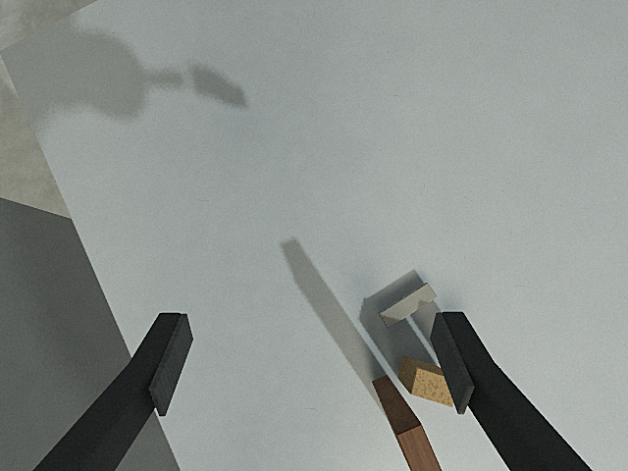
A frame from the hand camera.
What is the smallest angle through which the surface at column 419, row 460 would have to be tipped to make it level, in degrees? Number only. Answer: 0
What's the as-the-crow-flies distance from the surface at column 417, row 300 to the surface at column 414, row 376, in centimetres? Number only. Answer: 7.8
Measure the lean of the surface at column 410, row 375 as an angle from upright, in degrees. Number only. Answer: 1
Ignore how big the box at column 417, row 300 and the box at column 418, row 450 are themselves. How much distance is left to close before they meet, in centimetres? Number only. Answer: 4.6
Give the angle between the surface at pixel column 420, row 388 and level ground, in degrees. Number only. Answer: 0
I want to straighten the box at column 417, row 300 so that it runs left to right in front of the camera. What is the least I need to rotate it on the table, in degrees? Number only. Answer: 32
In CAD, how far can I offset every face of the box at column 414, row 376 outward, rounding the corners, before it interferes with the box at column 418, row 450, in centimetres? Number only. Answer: 0.8
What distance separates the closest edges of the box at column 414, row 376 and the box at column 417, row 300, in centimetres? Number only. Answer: 3.2
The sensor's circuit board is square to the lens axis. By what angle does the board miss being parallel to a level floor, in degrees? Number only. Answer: 10
